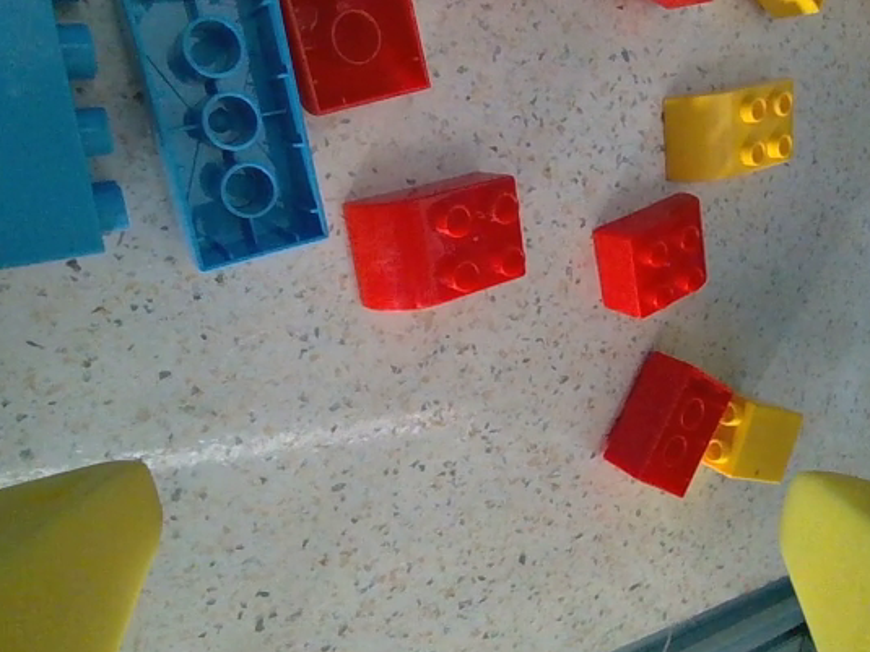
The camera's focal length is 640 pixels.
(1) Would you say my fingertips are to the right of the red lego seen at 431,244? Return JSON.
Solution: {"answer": true}
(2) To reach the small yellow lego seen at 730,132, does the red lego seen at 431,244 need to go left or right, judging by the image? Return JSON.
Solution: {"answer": "right"}
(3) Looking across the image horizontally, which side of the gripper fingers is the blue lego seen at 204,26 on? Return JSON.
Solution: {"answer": "left"}
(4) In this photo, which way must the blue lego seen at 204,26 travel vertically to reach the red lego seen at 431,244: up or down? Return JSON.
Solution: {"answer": "down"}
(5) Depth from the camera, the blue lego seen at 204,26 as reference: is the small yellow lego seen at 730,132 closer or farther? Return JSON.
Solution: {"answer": "farther"}
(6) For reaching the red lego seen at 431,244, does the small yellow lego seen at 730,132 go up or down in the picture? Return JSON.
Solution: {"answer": "down"}
